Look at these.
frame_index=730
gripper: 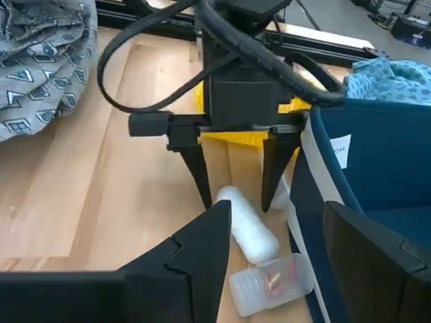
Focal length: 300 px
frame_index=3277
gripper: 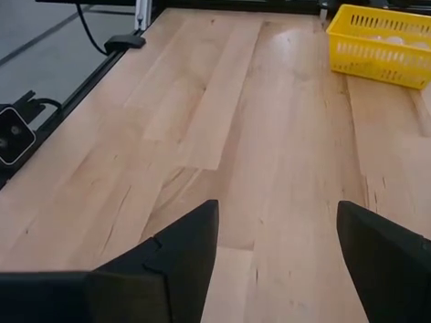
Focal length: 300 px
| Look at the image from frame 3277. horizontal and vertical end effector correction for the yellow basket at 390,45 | 0.152 m right, then 0.063 m up. |
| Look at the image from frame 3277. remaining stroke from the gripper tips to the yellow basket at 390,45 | 0.288 m. |
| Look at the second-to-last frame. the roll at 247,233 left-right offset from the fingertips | 0.018 m left. |
